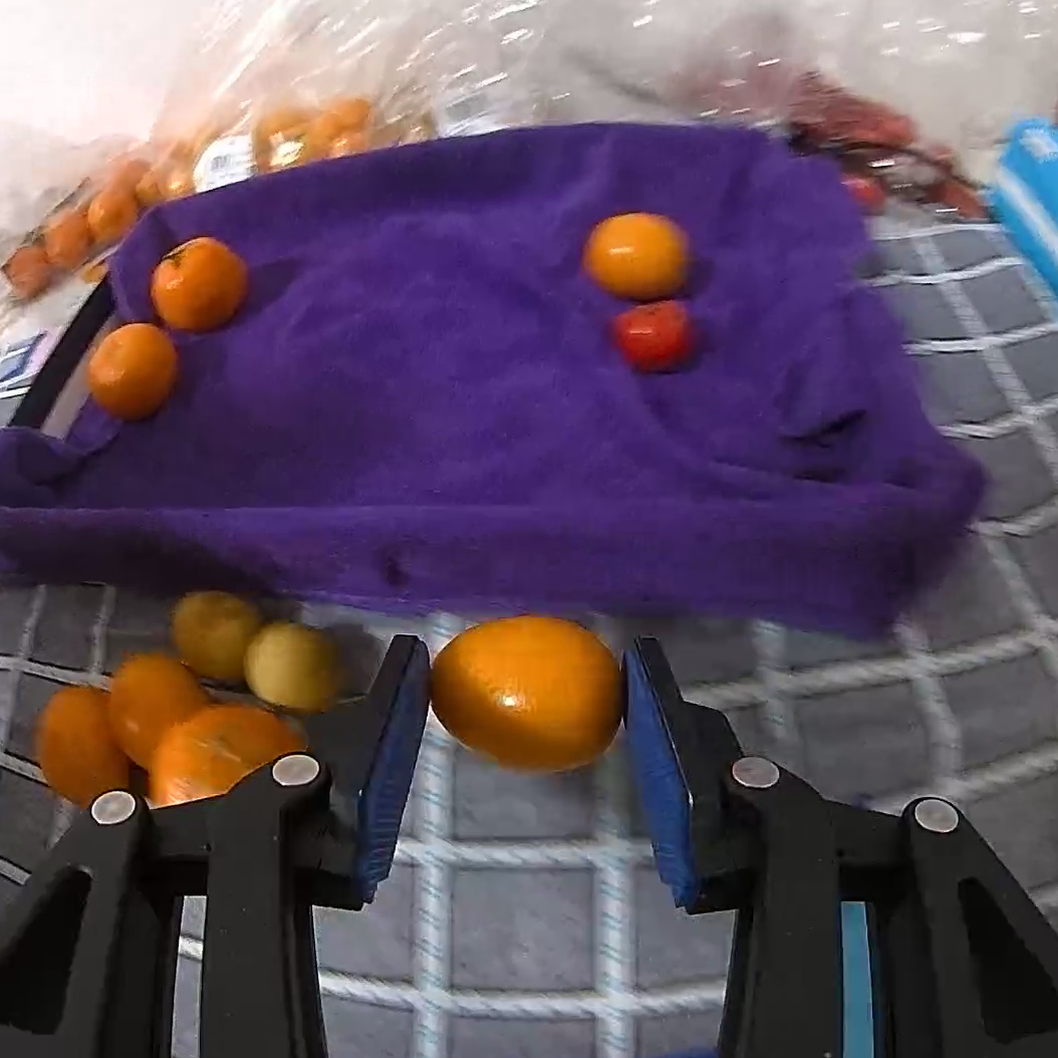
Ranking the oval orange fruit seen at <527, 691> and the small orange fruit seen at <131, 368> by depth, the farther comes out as the small orange fruit.
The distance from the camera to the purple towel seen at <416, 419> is 7.9 inches.
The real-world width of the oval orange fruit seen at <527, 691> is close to 1.4 inches.
